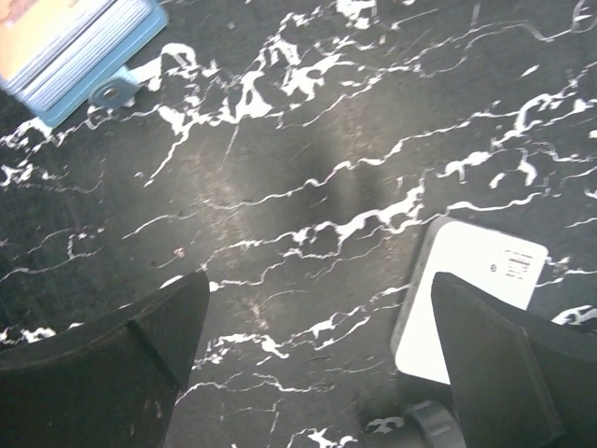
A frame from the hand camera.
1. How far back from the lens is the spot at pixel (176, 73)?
Looks like 25.7 cm.
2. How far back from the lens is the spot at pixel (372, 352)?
Looks like 28.0 cm.
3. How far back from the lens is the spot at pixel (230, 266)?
Looks like 27.6 cm.
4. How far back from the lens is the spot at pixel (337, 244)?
Looks like 26.8 cm.
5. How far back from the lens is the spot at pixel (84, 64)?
Looks like 24.7 cm.
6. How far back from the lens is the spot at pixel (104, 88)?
Looks like 21.9 cm.
